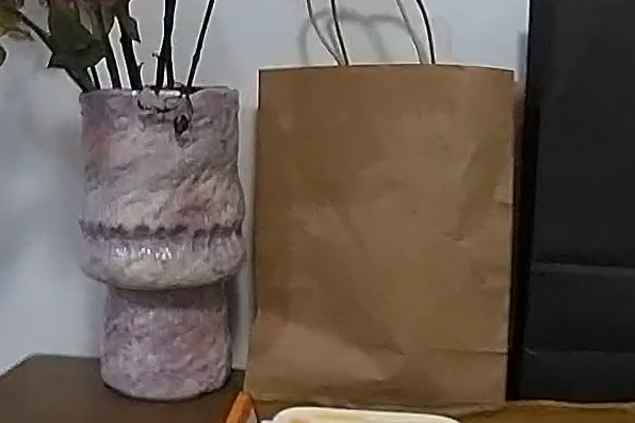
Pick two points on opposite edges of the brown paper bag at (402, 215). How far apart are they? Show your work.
Actual size ≈ 20.5 cm
Opposite edges: (253, 210), (511, 220)
Size in pixels = √((511 − 253)² + (220 − 210)²) = 258 px
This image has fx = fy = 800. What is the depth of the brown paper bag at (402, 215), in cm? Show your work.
Distance = focal length × actual size ÷ size in pixels = 800 × 20.5 ÷ 258 = 63.6 cm
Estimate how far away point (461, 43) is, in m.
0.63
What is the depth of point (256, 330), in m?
0.64
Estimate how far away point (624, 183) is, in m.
0.53
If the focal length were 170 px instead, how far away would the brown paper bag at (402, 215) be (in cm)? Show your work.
Distance = focal length × actual size ÷ size in pixels = 170 × 20.5 ÷ 258 = 13.5 cm
